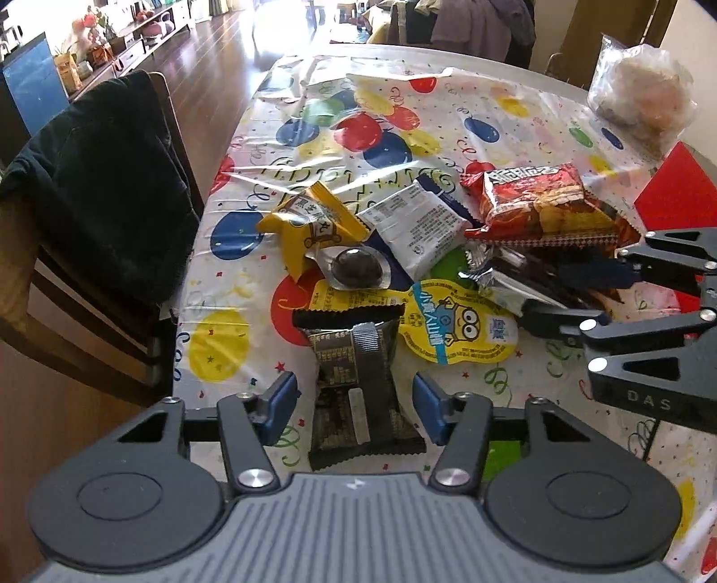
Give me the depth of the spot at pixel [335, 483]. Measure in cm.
Its depth is about 5.8 centimeters.
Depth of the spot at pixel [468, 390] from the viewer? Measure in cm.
Somewhere near 17.5 centimeters.
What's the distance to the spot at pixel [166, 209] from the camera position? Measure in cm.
Somewhere near 45.3 centimeters.
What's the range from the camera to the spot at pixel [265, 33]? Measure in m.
Estimated at 2.472 meters.
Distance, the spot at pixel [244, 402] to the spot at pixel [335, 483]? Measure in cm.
approx 5.1 centimeters
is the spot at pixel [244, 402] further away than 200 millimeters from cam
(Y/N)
N
